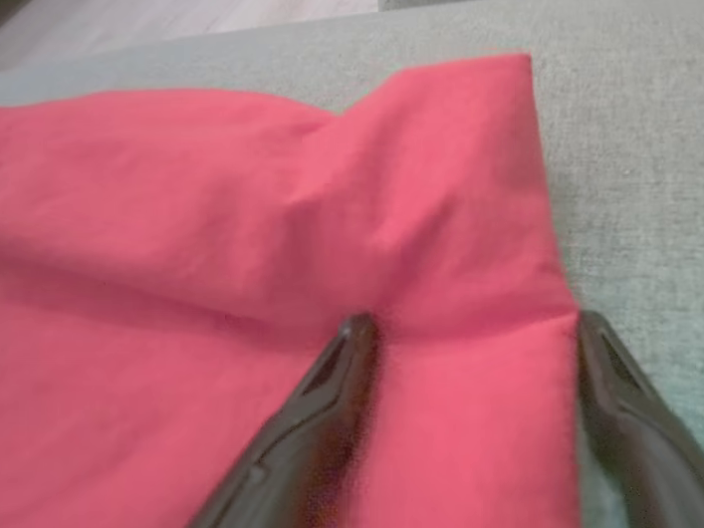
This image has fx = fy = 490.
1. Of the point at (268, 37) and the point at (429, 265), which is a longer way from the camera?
The point at (268, 37).
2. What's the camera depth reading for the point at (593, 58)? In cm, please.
Around 14.9 centimeters.
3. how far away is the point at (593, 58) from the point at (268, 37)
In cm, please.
Around 17.0 centimeters.
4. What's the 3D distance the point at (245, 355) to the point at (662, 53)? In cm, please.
Around 14.9 centimeters.
